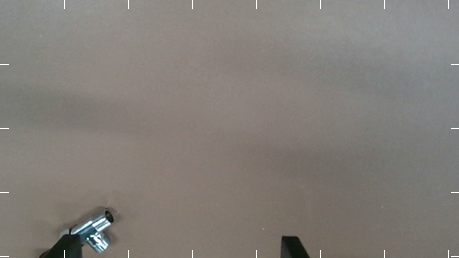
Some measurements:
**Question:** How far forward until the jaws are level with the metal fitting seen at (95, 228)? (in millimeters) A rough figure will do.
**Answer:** 188 mm

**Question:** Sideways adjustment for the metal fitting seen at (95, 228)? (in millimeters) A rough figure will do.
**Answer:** Left by 103 mm

